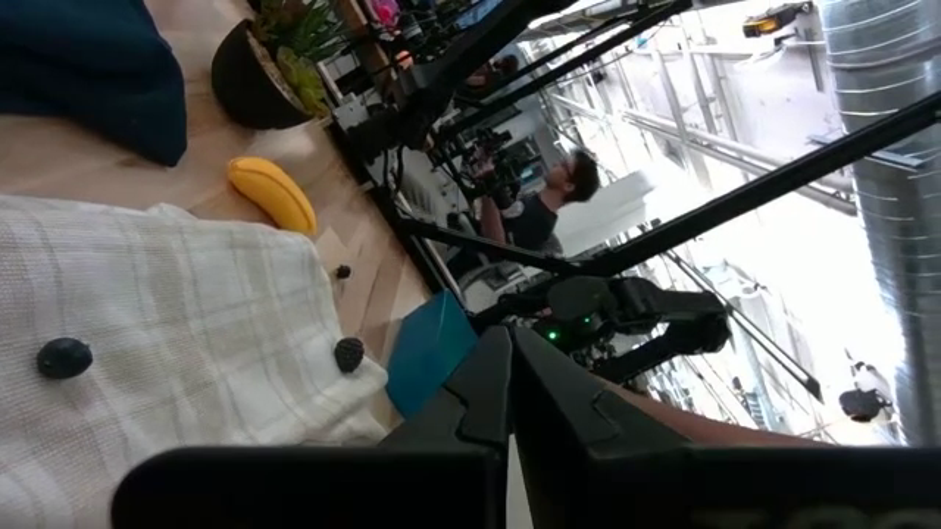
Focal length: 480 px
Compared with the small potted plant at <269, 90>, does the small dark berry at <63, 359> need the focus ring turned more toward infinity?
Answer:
No.
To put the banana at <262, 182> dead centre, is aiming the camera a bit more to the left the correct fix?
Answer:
Yes.
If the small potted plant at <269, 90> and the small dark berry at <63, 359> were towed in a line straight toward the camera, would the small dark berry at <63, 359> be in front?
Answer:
Yes.
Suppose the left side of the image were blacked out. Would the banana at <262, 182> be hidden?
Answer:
Yes.
